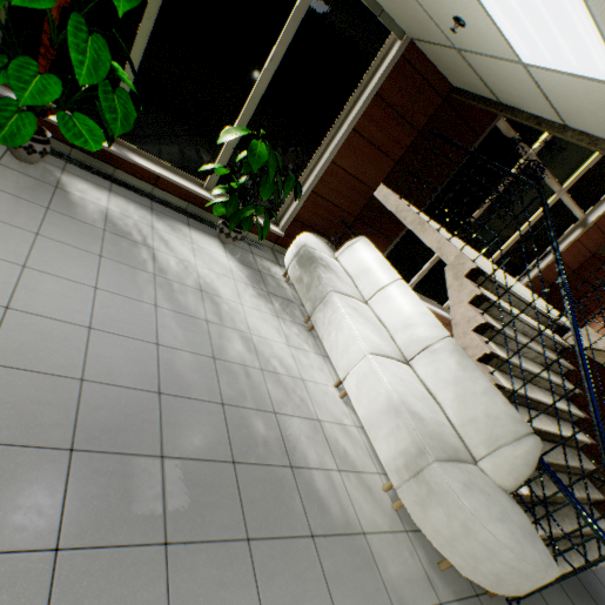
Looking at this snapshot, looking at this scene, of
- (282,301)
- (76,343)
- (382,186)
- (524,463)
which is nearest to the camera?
(76,343)

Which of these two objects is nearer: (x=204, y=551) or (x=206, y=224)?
(x=204, y=551)

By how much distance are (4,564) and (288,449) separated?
1848 millimetres

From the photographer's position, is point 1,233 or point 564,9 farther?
point 1,233

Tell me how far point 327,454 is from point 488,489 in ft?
4.18

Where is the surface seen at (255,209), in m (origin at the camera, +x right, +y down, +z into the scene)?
(-0.60, -1.14, 4.76)

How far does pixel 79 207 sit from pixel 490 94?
4.89m

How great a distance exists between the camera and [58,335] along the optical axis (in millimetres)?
2438

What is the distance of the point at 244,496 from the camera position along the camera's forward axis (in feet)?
7.63

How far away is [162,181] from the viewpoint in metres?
5.10

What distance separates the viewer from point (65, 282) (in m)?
2.86

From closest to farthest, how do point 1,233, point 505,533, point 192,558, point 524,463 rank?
point 192,558 < point 505,533 < point 1,233 < point 524,463

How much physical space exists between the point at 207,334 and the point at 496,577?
2.95m

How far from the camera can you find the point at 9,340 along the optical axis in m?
2.20

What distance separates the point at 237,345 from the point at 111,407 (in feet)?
4.75

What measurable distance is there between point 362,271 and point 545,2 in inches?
119

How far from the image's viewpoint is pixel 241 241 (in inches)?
225

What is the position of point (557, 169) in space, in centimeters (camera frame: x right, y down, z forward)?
(469, -242, 738)

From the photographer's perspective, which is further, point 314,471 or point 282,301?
point 282,301

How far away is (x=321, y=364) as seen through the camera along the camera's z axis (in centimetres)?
424

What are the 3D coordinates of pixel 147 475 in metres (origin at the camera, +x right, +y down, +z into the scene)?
(-0.89, 0.99, 2.05)

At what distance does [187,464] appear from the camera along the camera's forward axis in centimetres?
226

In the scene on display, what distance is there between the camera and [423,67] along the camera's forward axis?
5.31 m
